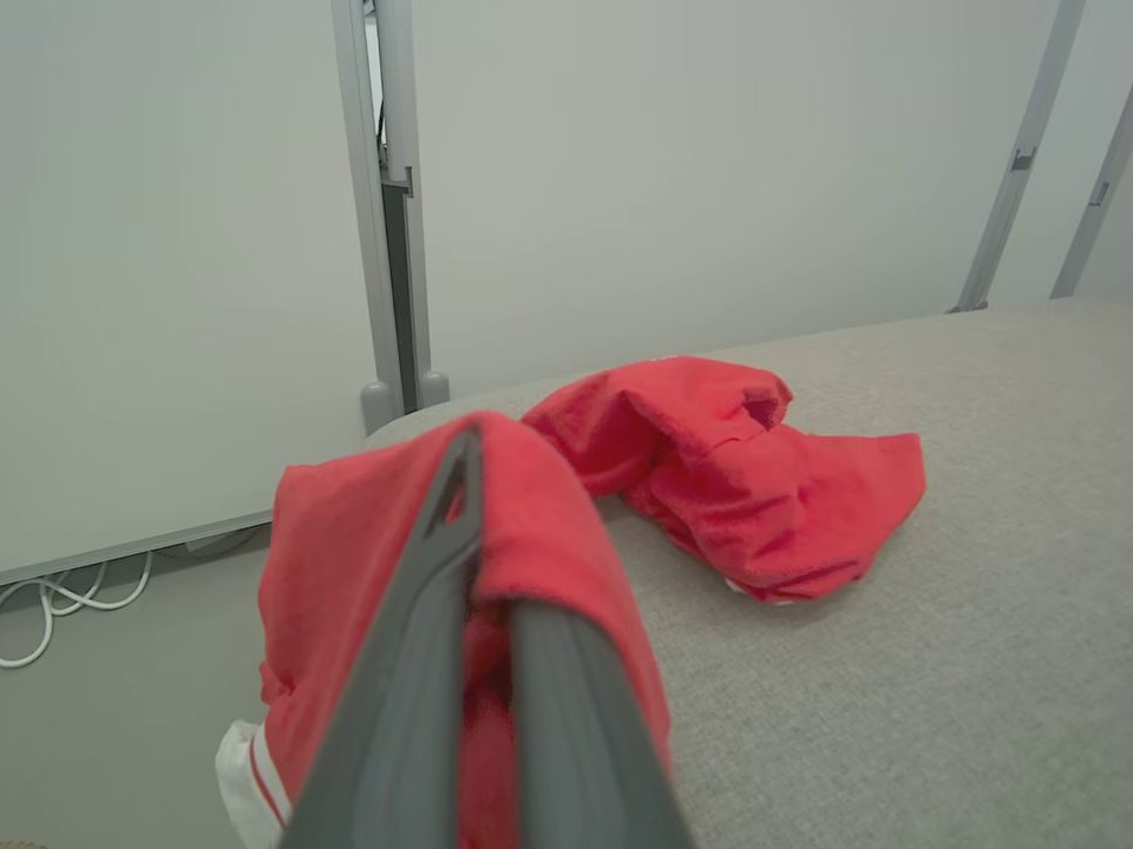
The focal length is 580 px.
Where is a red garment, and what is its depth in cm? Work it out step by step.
Position in the image: (778, 499)
Opposite edges: (552, 395), (885, 537)
Size in pixels = sqrt((885 - 552)^2 + (537 - 395)^2) = 362 px
Physical size: about 16.1 cm
Depth = focal length * physical size / size in pixels = 580 * 16.1 / 362 = 25.8 cm
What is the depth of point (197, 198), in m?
0.59
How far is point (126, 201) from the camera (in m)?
0.57
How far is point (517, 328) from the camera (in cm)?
79.9
